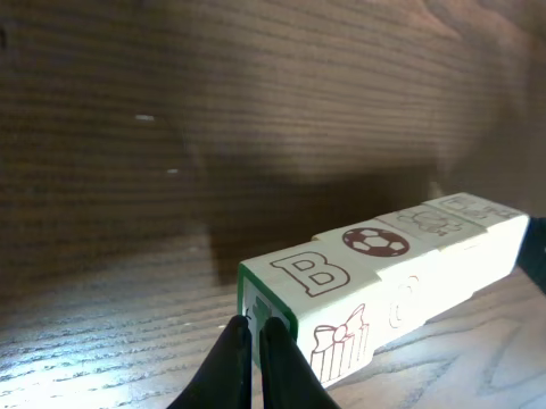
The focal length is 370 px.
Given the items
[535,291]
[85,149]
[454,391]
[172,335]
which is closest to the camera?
[85,149]

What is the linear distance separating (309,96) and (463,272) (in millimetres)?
84

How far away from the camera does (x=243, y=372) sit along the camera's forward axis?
0.221 ft

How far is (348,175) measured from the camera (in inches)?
6.27

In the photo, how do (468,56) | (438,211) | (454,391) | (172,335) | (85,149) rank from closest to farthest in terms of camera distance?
(85,149), (172,335), (438,211), (468,56), (454,391)

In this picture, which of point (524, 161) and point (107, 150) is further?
point (524, 161)

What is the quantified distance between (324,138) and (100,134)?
0.276 ft

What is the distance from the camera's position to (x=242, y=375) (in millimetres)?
65

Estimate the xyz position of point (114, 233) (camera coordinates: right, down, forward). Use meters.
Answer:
(-0.047, 0.009, 0.107)

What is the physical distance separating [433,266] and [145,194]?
0.302 feet

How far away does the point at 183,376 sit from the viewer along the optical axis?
126mm

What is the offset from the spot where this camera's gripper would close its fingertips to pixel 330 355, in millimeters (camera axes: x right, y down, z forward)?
(20, 5, 1)

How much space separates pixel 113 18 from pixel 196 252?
0.243ft

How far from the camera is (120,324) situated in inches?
4.37

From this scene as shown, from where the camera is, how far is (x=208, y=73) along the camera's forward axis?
118 mm

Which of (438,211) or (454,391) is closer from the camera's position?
(438,211)

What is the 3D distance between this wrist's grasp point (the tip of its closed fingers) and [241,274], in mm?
18

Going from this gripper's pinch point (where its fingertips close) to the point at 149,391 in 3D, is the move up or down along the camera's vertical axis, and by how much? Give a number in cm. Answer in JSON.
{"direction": "down", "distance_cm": 2.8}

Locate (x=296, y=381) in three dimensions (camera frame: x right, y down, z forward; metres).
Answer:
(0.004, 0.030, 0.062)

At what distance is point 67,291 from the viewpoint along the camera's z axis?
0.101 metres

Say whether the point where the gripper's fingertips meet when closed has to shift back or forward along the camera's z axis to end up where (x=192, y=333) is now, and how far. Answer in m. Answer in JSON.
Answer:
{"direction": "forward", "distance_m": 0.031}

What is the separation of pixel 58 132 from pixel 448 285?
12.9cm

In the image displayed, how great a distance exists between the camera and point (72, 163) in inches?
3.88

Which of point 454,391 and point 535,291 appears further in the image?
point 535,291

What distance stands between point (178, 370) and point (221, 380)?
0.072 m

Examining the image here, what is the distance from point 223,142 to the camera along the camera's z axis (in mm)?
124

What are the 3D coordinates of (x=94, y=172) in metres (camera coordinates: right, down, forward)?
(-0.050, -0.009, 0.102)
